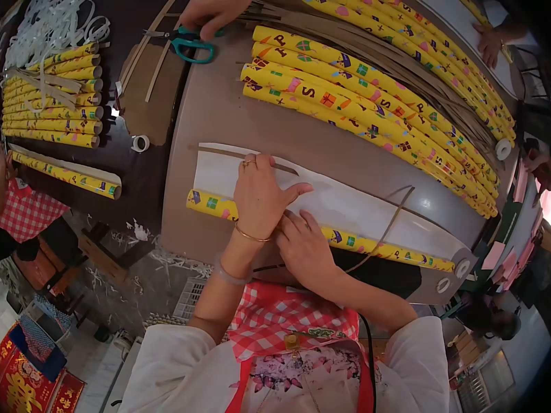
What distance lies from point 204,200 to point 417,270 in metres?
0.492

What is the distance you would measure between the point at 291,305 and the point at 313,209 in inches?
7.69

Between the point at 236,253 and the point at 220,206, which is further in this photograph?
the point at 220,206

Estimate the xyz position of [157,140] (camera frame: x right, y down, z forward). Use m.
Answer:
(-0.209, -0.120, 0.324)

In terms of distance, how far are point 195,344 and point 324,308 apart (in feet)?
0.849

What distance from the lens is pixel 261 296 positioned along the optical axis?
455mm

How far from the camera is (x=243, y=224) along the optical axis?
28.5cm

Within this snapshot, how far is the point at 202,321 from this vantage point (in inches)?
11.52

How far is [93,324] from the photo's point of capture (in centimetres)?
175.4

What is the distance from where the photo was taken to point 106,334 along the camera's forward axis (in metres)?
1.923

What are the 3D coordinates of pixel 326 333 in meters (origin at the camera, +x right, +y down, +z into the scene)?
(0.097, 0.229, 0.328)

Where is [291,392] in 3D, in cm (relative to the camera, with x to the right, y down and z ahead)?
(2.5, 21.5, 17.5)

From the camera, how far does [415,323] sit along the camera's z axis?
24.6 cm

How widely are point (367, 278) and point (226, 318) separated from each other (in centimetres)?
31.5

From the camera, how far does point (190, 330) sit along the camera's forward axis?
25.5 centimetres

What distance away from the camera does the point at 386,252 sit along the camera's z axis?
0.393m

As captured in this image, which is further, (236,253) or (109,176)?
(109,176)

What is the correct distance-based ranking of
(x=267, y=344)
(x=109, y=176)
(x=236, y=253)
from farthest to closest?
(x=109, y=176) > (x=236, y=253) > (x=267, y=344)

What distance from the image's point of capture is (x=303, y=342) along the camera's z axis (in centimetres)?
25.1

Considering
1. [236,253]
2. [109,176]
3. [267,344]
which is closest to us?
[267,344]

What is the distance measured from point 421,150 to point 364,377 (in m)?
0.350

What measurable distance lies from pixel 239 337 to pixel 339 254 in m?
0.234

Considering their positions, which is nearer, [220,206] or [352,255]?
[220,206]
